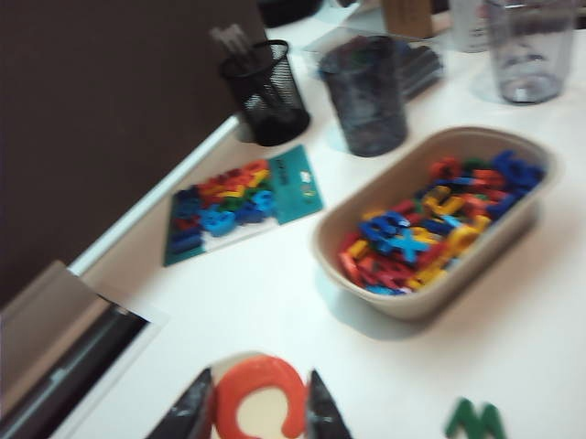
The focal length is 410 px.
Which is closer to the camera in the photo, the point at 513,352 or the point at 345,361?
the point at 513,352

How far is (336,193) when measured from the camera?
0.422 meters

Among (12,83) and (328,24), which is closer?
(12,83)

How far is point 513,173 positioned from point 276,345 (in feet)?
0.719

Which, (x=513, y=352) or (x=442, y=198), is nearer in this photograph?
(x=513, y=352)

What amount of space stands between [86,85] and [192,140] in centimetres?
14.6

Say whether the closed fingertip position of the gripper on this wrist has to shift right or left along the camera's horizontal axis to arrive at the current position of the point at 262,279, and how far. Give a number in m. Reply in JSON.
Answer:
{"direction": "left", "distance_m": 0.025}

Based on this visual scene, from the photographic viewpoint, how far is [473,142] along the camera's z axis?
13.82 inches

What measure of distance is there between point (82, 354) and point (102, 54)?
294mm

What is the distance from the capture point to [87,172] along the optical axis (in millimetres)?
437

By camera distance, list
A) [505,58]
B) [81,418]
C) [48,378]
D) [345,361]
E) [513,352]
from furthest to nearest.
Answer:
[505,58], [48,378], [81,418], [345,361], [513,352]

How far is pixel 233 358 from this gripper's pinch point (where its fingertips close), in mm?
237

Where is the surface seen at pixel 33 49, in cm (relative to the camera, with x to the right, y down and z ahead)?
(-24.2, -15.5, 37.6)

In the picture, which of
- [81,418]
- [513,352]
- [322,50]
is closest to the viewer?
[513,352]

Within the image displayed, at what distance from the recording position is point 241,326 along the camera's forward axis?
1.108 feet

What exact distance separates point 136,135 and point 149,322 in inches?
8.64

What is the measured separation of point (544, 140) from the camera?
38.1 cm

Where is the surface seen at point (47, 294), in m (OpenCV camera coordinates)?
(-0.236, 0.069, 0.389)

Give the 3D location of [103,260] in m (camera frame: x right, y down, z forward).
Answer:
(-0.222, 0.045, 0.469)

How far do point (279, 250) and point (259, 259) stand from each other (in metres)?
0.021

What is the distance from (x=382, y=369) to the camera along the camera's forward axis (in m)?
0.275

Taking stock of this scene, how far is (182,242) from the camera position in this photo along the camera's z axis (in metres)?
0.435

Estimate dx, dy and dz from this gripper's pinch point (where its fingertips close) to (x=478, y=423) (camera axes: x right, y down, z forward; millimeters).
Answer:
(107, 74, 135)

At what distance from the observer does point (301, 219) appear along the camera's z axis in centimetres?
41.1

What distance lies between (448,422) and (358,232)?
150 millimetres

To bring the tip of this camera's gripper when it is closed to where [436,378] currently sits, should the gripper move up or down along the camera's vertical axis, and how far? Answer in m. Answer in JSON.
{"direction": "down", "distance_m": 0.060}

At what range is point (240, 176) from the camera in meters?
0.481
